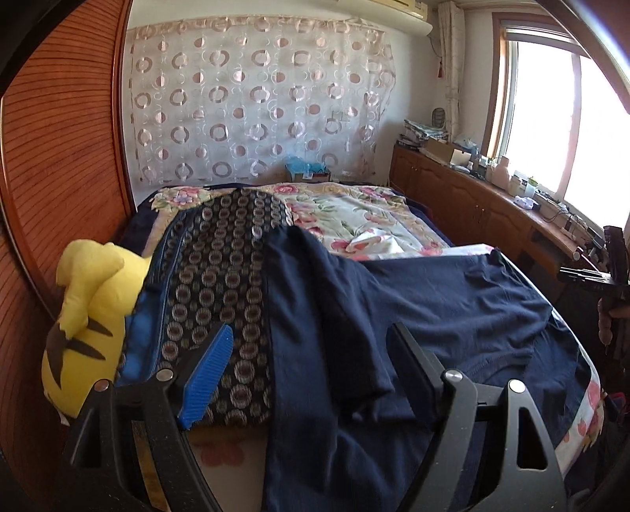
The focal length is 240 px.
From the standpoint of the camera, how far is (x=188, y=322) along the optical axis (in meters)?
0.187

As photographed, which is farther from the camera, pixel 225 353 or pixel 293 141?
pixel 293 141

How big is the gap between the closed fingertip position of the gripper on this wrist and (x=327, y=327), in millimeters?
68

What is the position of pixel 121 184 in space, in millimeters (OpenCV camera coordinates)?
(-845, -361, 802)

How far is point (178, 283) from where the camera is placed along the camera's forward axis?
0.683 feet

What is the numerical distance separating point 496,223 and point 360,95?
143.7 centimetres

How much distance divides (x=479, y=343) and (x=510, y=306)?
14.4 cm

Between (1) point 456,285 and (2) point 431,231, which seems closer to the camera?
(1) point 456,285

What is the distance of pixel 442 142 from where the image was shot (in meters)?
1.519

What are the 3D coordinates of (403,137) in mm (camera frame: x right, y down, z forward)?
(852, -1178, 1916)

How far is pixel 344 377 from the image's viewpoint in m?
0.169

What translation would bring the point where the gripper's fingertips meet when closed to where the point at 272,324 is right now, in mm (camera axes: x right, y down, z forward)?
(-30, 12, 56)

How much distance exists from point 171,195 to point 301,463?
1.236 metres

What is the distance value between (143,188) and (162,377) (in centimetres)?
219.9

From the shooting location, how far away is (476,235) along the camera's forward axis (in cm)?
132.3

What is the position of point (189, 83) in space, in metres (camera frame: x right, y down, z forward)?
(-0.896, -1.350, 1.265)

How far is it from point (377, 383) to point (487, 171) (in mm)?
1941

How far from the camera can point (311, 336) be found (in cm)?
18.2

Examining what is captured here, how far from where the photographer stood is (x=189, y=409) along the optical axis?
0.061 meters

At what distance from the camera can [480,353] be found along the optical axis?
245mm

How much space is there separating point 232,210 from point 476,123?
2184 millimetres

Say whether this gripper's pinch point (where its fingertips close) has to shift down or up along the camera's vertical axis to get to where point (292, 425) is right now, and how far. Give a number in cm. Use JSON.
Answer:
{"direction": "down", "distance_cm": 6.6}

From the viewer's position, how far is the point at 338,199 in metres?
1.224

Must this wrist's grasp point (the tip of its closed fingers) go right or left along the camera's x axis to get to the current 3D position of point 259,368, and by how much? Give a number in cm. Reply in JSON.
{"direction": "left", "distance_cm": 3.7}

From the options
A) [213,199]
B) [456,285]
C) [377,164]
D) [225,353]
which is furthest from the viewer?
[377,164]

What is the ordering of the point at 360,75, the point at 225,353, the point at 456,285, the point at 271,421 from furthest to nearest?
the point at 360,75 → the point at 456,285 → the point at 271,421 → the point at 225,353

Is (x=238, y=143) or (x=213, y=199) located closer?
(x=213, y=199)
